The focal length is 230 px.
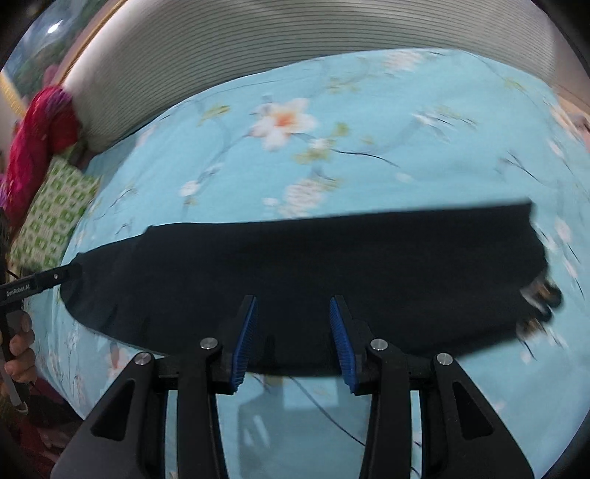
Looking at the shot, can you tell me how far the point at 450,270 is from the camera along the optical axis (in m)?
0.141

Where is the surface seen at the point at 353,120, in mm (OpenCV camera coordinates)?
(81, -164, 262)

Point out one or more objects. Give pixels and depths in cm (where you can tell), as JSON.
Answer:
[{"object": "red cloth", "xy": [41, 136]}, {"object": "grey ribbed headboard", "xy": [295, 41]}, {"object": "pants", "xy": [313, 254], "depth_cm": 18.5}, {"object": "green patterned pillow", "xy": [55, 217]}]

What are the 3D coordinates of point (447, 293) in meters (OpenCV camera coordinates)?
(0.112, 0.036, 0.135)

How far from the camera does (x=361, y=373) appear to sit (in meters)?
0.067

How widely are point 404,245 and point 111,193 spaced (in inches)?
22.56

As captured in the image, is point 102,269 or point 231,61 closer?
point 102,269

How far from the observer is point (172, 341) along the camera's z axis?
0.183 metres

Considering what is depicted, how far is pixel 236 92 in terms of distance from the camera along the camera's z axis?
34.8cm

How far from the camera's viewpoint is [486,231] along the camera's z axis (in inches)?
5.56

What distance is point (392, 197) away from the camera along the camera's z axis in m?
0.203

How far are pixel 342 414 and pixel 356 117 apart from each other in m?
0.325

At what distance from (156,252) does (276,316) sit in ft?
0.581

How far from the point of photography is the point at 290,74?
324mm

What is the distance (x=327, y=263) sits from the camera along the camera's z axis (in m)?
0.178
